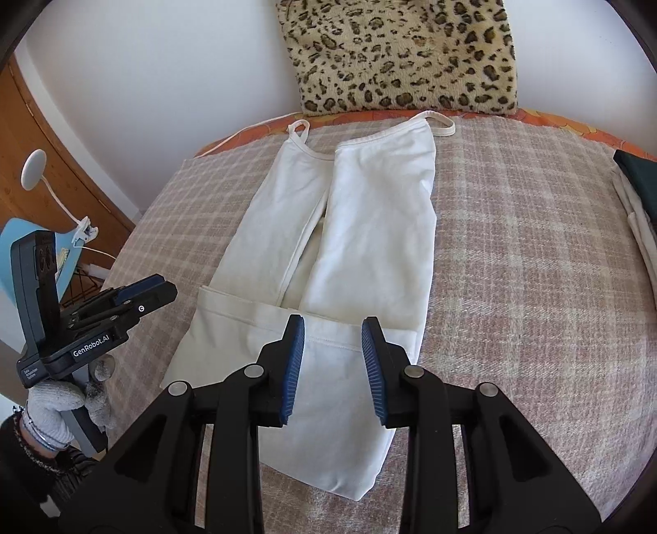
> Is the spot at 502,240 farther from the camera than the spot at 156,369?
no
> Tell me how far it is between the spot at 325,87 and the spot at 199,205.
0.286 m
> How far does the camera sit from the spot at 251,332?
0.184 m
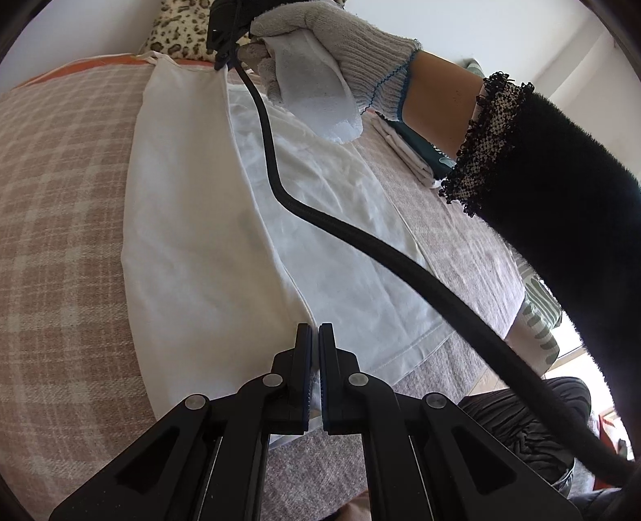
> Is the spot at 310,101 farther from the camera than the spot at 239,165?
no
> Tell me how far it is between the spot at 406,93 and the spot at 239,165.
0.135 m
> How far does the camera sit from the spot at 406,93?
0.121 m
